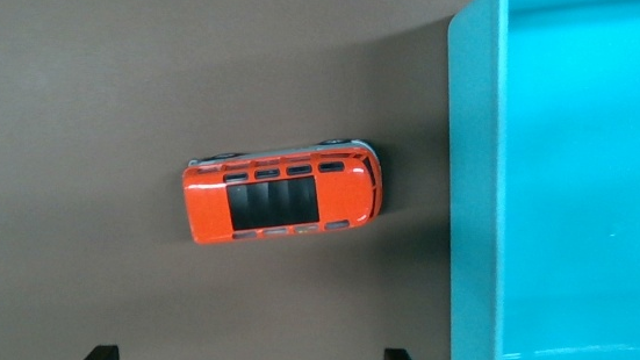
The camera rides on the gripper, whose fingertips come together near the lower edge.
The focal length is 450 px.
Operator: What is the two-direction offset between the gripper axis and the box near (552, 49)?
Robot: 18.1 centimetres to the right / 13.8 centimetres up
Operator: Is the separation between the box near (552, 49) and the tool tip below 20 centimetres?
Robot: no
